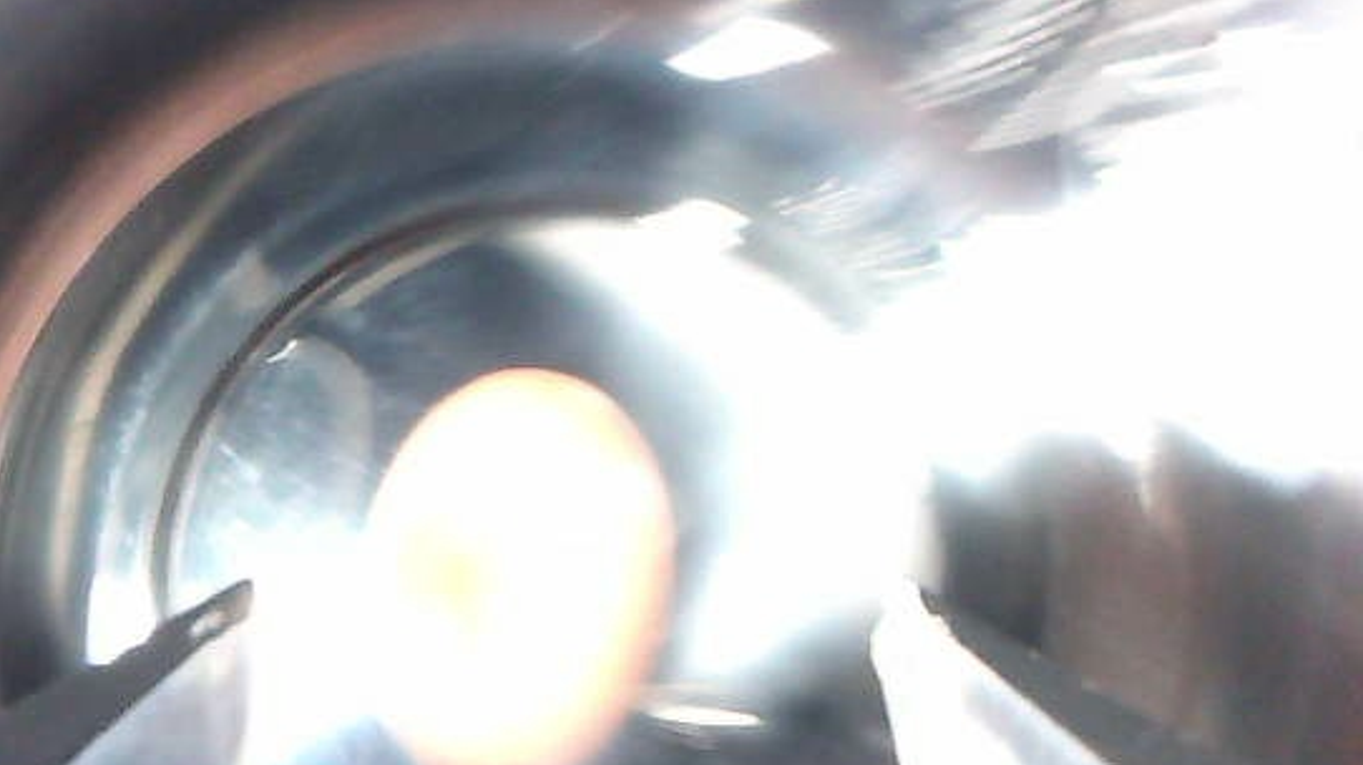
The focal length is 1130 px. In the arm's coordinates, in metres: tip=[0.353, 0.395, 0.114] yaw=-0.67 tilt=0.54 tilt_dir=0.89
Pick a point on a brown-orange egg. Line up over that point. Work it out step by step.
Brown-orange egg: pixel (521, 572)
Going straight down, the gripper lands at: (569, 597)
Offset right in the image ≈ -0.009 m
Offset up in the image ≈ 0.005 m
Image right, in the arm's axes = (cos(yaw), sin(yaw)) = (cos(-0.67), sin(-0.67)) = (0.784, -0.621)
Image up, in the arm's axes = (-sin(yaw), cos(yaw)) = (0.621, 0.784)
Move = offset right × image right + offset up × image up = -0.009 × (0.784, -0.621) + 0.005 × (0.621, 0.784) = (-0.004, 0.010) m
Goal = tip + move = (0.353, 0.395) + (-0.004, 0.010) = (0.349, 0.405) m
Distance to move = √((-0.004)² + 0.010²) = 0.011 m
Lined up before the move (within 0.02 m)? 0.011 < 0.02, so yes
